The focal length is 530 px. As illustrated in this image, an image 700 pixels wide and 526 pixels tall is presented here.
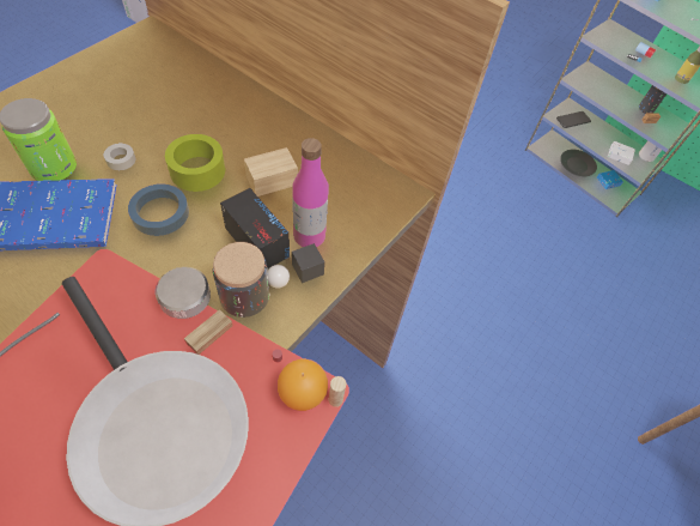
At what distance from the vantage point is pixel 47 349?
0.839 m

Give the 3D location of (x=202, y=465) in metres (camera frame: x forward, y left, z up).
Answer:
(0.759, 0.208, -0.287)

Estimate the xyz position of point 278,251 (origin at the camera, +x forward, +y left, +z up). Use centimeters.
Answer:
(92.6, 12.5, 2.1)

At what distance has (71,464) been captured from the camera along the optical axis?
28.01 inches

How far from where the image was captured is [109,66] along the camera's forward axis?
1212 mm

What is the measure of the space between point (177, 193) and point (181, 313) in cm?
25.5

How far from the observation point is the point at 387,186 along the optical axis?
1079 millimetres

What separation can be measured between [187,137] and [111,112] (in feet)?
0.719

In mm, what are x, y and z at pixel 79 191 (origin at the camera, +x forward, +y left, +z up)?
(992, 501, 133)

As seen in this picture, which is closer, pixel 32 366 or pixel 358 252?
pixel 32 366

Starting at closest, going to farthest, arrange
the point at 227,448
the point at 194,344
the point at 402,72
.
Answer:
the point at 227,448
the point at 194,344
the point at 402,72

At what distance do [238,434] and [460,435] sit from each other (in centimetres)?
114.1

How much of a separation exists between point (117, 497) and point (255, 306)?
0.328 metres

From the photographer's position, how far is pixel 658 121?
2.052m

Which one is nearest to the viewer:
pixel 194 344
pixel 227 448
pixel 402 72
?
pixel 227 448

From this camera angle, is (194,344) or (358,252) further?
(358,252)

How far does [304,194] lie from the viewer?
862 millimetres

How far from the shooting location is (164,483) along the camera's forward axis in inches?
29.25

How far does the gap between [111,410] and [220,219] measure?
1.250 feet

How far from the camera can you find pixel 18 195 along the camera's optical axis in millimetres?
976

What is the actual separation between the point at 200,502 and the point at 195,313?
29.6 cm

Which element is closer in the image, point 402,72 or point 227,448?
point 227,448

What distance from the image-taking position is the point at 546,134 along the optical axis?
8.307ft
